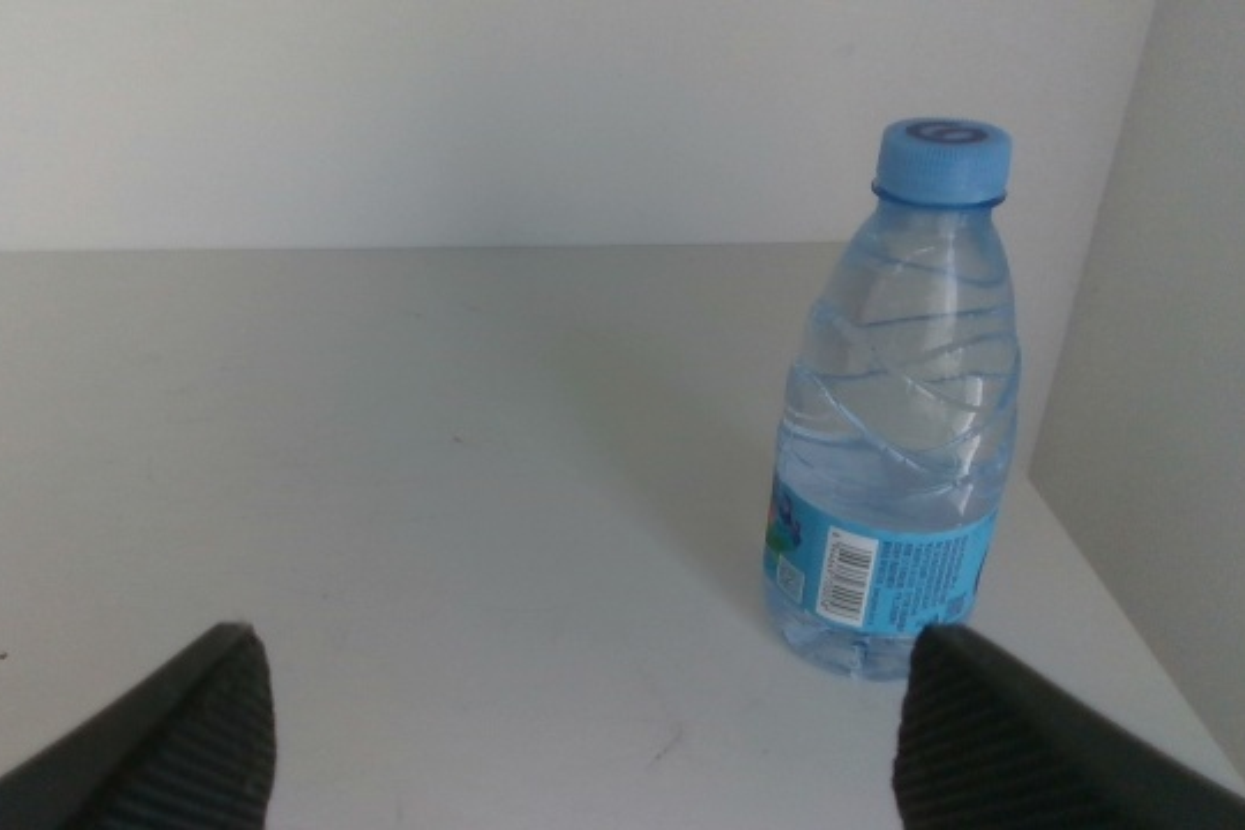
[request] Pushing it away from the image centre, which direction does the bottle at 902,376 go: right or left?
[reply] right
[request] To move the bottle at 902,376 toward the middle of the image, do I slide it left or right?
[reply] left
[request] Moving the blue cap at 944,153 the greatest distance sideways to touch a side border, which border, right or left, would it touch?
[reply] left
